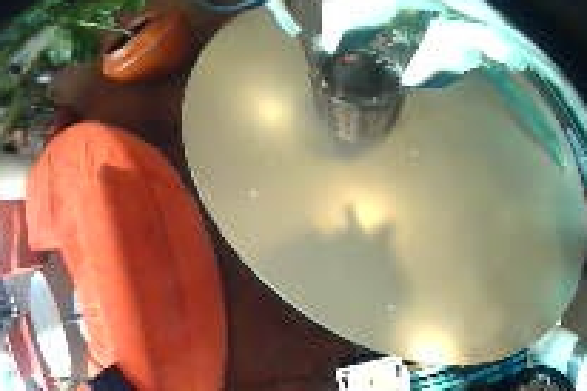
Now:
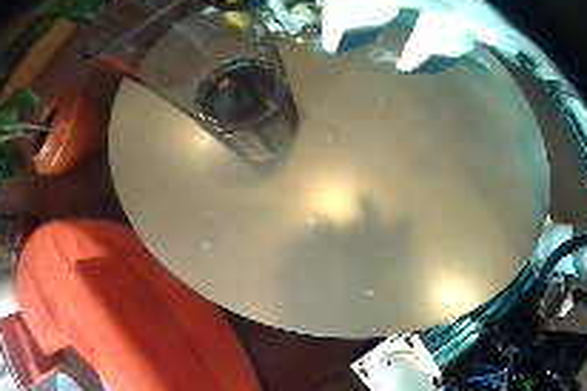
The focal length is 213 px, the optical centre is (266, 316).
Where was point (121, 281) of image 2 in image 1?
[137, 202]
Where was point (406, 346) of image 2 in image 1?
[392, 373]
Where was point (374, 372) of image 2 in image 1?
[354, 386]
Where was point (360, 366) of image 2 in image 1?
[343, 375]
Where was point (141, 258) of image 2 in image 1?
[165, 189]
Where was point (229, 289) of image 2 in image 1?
[255, 246]
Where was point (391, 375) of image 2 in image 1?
out of view
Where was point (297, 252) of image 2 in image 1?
[339, 239]
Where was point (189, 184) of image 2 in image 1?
[262, 129]
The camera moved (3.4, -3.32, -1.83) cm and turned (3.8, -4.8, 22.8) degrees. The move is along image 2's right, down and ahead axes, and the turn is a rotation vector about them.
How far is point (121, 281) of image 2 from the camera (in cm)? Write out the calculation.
Same point in image 1: (137, 202)
Lens distortion: too large to triangulate
Depth by eye ≈ 73.7 cm
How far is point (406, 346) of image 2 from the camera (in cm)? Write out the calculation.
Same point in image 1: (392, 373)
Lens distortion: too large to triangulate
Depth by eye ≈ 35.1 cm
